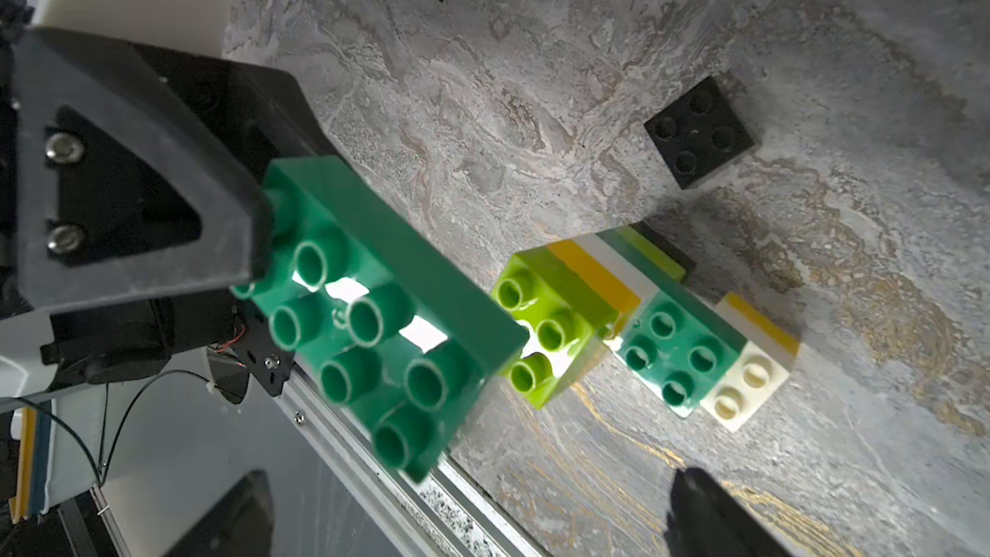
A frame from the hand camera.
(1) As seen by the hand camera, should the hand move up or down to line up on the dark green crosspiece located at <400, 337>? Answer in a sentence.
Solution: It has to go up to point at the dark green crosspiece located at <400, 337>.
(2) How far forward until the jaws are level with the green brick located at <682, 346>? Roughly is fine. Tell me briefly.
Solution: Around 75 millimeters forward.
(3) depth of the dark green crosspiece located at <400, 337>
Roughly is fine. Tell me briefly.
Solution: I'd say 94 millimeters.
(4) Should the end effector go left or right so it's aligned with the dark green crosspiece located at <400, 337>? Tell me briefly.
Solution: Looks like left.
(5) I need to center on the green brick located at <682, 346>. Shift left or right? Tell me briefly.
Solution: Right for the green brick located at <682, 346>.
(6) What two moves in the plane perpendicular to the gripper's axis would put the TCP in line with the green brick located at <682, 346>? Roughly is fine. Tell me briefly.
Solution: Go 71 millimeters right and 28 millimeters down.
